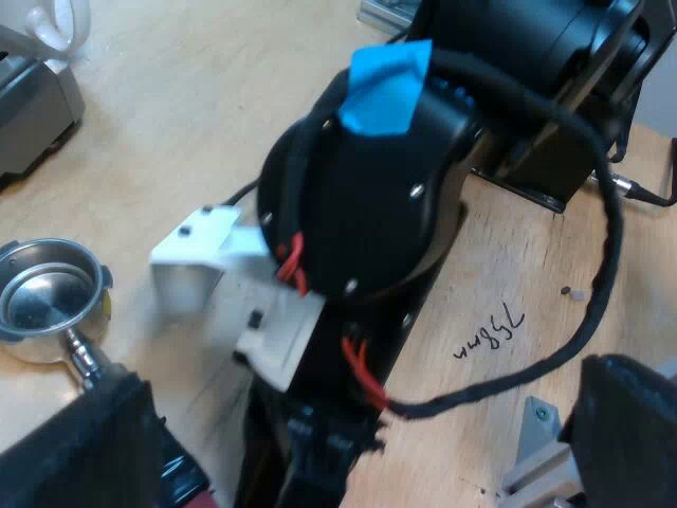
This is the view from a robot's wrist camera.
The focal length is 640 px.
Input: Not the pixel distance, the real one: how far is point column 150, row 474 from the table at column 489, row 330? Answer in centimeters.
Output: 35 cm or so.
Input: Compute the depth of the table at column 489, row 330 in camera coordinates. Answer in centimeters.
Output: About 43 cm.
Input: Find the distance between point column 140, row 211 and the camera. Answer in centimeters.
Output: It's 42 cm away.
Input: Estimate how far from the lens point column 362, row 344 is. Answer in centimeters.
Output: 25 cm or so.
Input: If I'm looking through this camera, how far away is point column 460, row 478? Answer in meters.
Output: Roughly 0.37 m from the viewpoint.
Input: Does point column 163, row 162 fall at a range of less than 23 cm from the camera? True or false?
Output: False.
